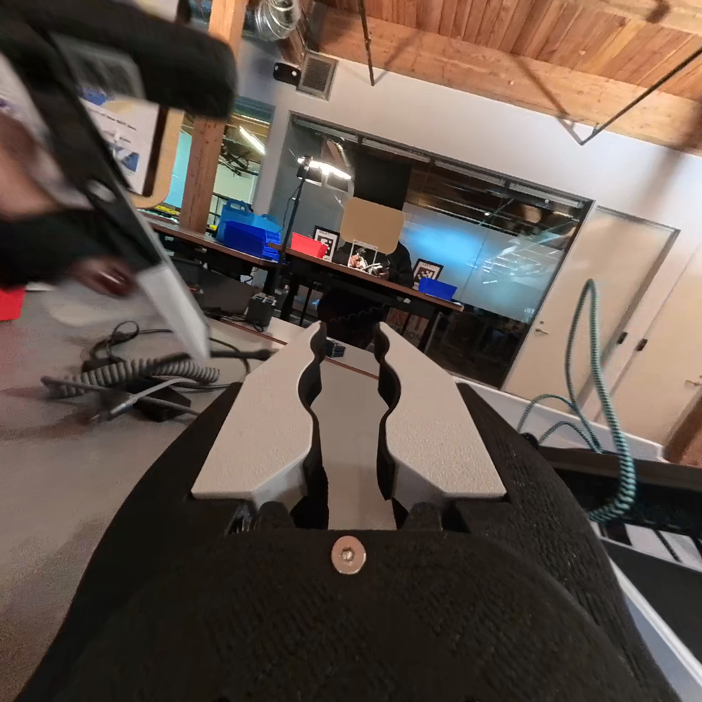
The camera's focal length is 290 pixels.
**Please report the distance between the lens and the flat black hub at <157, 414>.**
0.24 meters

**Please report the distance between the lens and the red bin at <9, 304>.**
0.30 meters

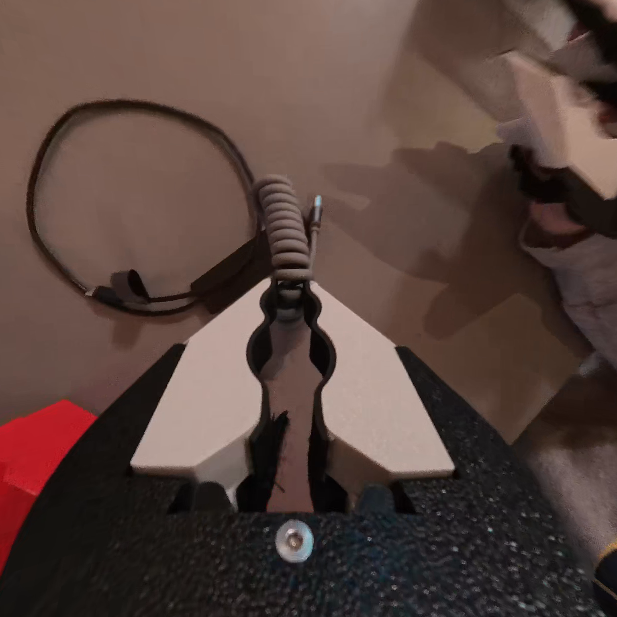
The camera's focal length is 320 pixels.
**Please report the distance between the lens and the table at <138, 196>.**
0.25 meters

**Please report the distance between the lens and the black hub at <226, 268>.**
0.25 meters

